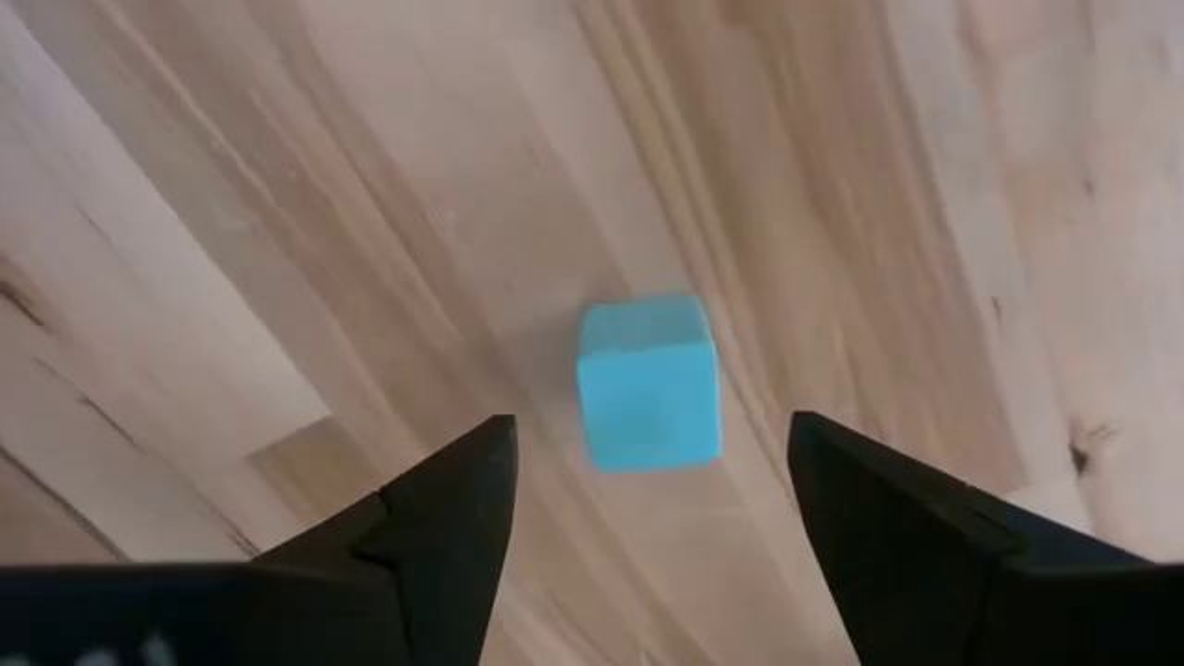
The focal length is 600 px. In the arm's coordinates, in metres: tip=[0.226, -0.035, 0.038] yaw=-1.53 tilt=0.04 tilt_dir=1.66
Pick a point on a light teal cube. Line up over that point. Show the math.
Light teal cube: pixel (646, 385)
Spot straight below the gripper: (658, 389)
Error right in the picture ~ -0.002 m
Error up in the picture ~ 0.001 m
Picture right, in the arm's axes = (cos(yaw), sin(yaw)) = (cos(-1.53), sin(-1.53)) = (0.041, -0.999)
Picture up, in the arm's axes = (-sin(yaw), cos(yaw)) = (0.999, 0.041)
Move = error right * picture right + error up * picture up = -0.002 * (0.041, -0.999) + 0.001 * (0.999, 0.041) = (0.001, 0.002) m
Target = tip + move = (0.226, -0.035) + (0.001, 0.002) = (0.227, -0.033) m
Length of the move = sqrt(0.001**2 + 0.002**2) = 0.002 m
Lined up before the move (within 0.02 m)? 0.002 < 0.02, so yes
